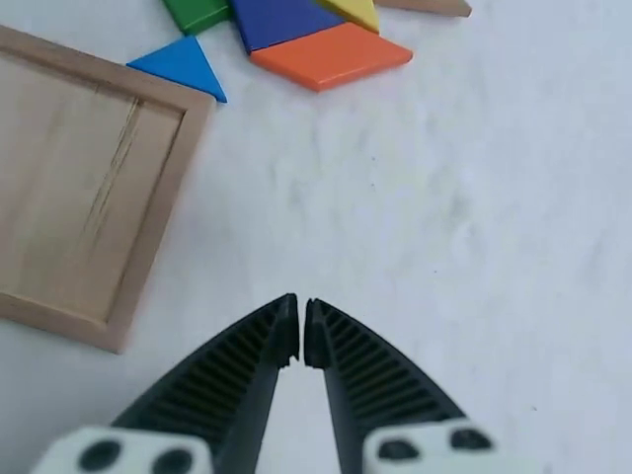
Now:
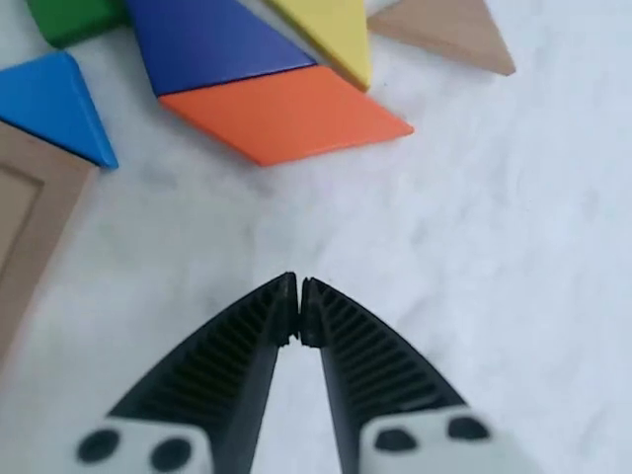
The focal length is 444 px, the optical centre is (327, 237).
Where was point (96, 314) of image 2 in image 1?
[219, 197]
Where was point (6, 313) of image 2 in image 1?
[162, 199]
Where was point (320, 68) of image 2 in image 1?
[347, 24]
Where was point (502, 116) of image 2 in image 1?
[469, 43]
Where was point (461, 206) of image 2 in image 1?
[453, 103]
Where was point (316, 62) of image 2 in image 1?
[344, 21]
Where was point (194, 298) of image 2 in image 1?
[281, 181]
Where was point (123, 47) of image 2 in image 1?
[225, 32]
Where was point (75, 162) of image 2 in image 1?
[204, 96]
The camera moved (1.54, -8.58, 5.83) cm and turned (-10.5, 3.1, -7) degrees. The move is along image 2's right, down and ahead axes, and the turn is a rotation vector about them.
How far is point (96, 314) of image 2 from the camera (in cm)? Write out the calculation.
Same point in image 1: (219, 197)
Lens distortion: small
Corrected for the turn = (219, 197) rotated by (10.5, -3.1, 7) degrees = (200, 96)
Shift in y = 96 - 314 = -218 px
Pixels from centre = 96 - 237 = -141 px
Depth = (focal length × move down - pixels from centre × move ahead) / shift = (444 × (-8.58) - (-141) × 5.83) / (-218) = (-3809.52 - (-822.03)) / (-218) = -2987.49 / (-218) = 13.7 cm
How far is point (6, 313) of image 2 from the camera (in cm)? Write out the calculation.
Same point in image 1: (162, 199)
Lens distortion: small
Corrected for the turn = (162, 199) rotated by (10.5, -3.1, 7) degrees = (139, 90)
Shift in y = 90 - 313 = -223 px
Pixels from centre = 90 - 237 = -147 px
Depth = (focal length × move down - pixels from centre × move ahead) / shift = (444 × (-8.58) - (-147) × 5.83) / (-223) = (-3809.52 - (-857.01)) / (-223) = -2952.51 / (-223) = 13.2 cm
